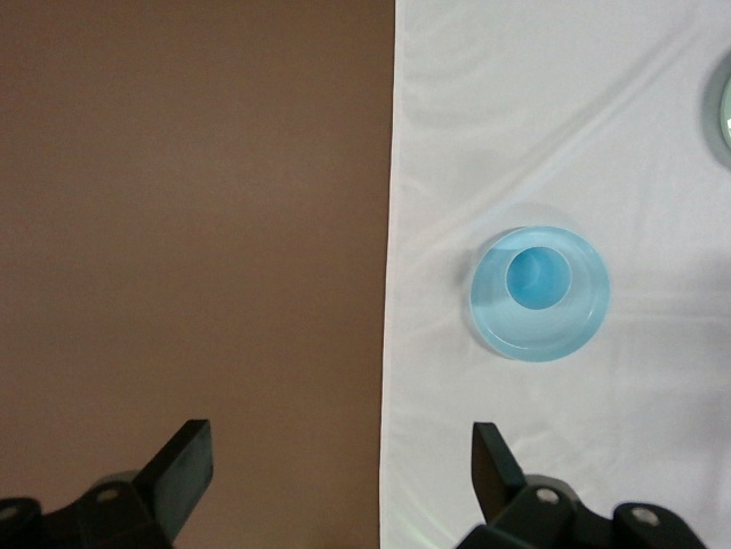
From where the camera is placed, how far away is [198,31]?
0.570m

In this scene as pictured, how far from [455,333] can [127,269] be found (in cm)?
46.9

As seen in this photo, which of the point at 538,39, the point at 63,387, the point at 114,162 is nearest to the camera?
the point at 538,39

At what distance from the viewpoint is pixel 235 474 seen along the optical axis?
2.165 ft

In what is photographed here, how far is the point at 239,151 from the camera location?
23.26 inches

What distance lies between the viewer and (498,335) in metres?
0.609

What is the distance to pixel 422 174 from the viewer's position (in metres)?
0.587

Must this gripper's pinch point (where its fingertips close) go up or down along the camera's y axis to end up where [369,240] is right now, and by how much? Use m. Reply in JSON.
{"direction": "up", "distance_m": 0.115}

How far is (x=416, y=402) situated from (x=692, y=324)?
0.396 meters

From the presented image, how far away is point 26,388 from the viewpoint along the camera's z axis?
0.650 m

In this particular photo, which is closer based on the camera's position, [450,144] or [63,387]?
[450,144]

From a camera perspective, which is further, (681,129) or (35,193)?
(35,193)

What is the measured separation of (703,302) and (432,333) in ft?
1.218

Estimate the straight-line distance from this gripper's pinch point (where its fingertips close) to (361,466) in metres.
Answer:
0.531

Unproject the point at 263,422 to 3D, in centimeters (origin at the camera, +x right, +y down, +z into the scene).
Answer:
(-15.5, 20.9, 64.6)

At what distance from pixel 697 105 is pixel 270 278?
0.603m

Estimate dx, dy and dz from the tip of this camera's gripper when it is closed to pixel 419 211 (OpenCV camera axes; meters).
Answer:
(0.078, -0.154, 0.430)

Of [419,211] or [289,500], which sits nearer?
[419,211]

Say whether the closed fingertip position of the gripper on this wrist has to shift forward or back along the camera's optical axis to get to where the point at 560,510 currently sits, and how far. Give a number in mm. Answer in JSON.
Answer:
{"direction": "back", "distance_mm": 65}

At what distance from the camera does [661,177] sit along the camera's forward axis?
0.578 metres

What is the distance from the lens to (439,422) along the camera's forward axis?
0.637 meters

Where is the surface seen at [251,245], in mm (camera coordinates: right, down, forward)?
(-161, -47, 609)

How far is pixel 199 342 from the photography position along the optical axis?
0.631 meters

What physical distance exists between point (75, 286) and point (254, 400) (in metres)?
0.301

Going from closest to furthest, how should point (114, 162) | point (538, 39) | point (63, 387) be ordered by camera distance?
1. point (538, 39)
2. point (114, 162)
3. point (63, 387)

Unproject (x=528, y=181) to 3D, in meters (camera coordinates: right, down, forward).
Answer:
(0.211, -0.130, 0.584)

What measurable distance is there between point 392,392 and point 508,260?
24.6 centimetres
